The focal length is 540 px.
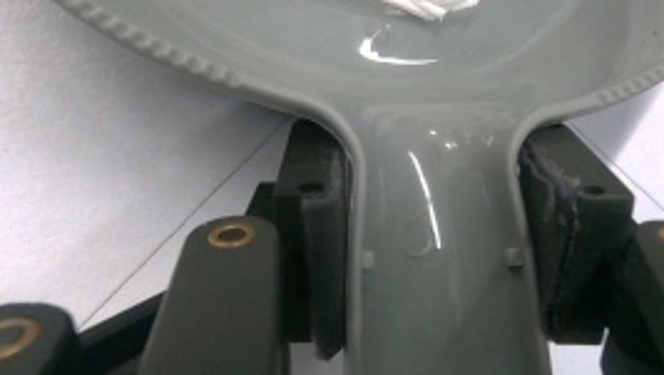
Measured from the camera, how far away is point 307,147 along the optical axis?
0.093 m

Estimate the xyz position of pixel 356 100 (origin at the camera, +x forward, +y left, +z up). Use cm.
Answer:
(10.7, -0.5, 1.7)

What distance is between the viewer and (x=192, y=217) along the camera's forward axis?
110 millimetres

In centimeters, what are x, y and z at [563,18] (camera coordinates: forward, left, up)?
(12.3, -5.5, 4.0)

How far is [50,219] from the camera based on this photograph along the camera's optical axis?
4.19 inches

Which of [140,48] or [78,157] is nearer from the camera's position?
[140,48]

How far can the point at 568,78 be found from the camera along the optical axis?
0.107 m

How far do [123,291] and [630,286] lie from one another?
0.088 meters

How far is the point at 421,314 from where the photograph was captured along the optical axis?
0.083 metres

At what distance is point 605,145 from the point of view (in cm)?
12.8

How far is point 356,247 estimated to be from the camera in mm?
85

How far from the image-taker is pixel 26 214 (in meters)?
0.106

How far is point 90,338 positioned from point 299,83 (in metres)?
0.060

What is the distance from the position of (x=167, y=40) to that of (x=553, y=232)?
66 millimetres

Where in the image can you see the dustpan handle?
[428, 319]

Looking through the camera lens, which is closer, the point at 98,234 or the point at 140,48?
the point at 140,48
